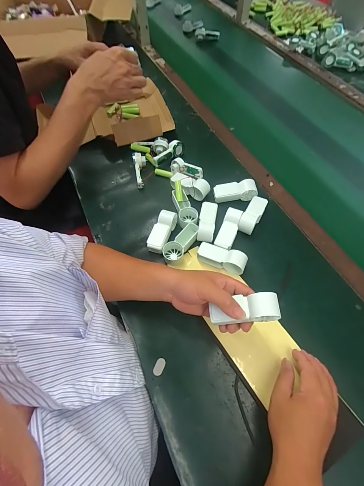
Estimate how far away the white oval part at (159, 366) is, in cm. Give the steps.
Opposite edges: (163, 358), (155, 376)
Physical size: about 3.2 cm
Apparent size = sqrt((163 - 155)^2 + (376 - 358)^2) = 20 px
Focal length: about 230 px
Distance from the camera = focal length * physical size / apparent size = 230 * 3.2 / 20 = 36.8 cm
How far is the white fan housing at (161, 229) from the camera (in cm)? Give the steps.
Opposite edges: (172, 211), (152, 251)
Physical size: about 9.3 cm
Apparent size = sqrt((172 - 152)^2 + (251 - 211)^2) = 45 px
Distance from the camera = focal length * physical size / apparent size = 230 * 9.3 / 45 = 47.5 cm
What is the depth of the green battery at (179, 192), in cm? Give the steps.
Opposite edges: (178, 180), (179, 202)
Physical size: about 4.9 cm
Apparent size = sqrt((179 - 178)^2 + (202 - 180)^2) = 22 px
Distance from the camera = focal length * physical size / apparent size = 230 * 4.9 / 22 = 51.2 cm
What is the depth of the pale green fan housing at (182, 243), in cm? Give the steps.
Opposite edges: (198, 226), (164, 260)
Physical size: about 9.6 cm
Apparent size = sqrt((198 - 164)^2 + (260 - 226)^2) = 48 px
Distance from the camera = focal length * physical size / apparent size = 230 * 9.6 / 48 = 46.0 cm
